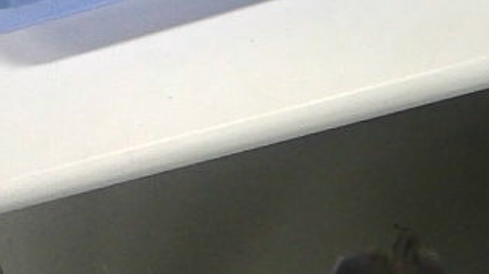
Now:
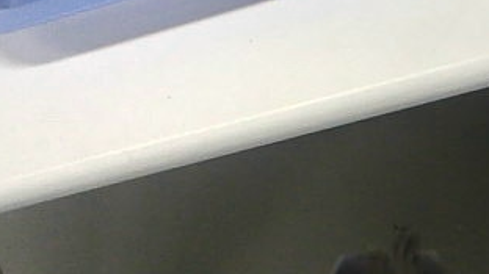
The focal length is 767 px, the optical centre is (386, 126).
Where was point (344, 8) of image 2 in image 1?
[345, 8]
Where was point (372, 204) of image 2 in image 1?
[372, 204]
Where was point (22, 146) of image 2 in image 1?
[23, 146]
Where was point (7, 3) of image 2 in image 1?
[7, 3]
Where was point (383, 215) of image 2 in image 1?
[383, 215]
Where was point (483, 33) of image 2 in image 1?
[485, 33]
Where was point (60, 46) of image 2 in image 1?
[61, 46]
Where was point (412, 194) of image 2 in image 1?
[413, 194]
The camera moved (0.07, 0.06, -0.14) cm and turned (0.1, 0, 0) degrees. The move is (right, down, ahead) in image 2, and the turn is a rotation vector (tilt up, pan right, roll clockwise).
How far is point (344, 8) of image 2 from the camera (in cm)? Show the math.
Same point in image 1: (345, 8)
Lens distortion: small
Corrected for the turn = (345, 8) rotated by (-0.1, 0, 0) degrees = (345, 9)
Disparity in x = 345 - 344 = 1 px, too small to triangulate
Estimated depth ≈ 39.4 cm
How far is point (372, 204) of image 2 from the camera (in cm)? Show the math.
Same point in image 1: (372, 204)
Lens distortion: small
Corrected for the turn = (372, 204) rotated by (-0.1, 0, 0) degrees = (372, 205)
Disparity in y = 205 - 204 = 1 px, too small to triangulate
Estimated depth ≈ 119.3 cm
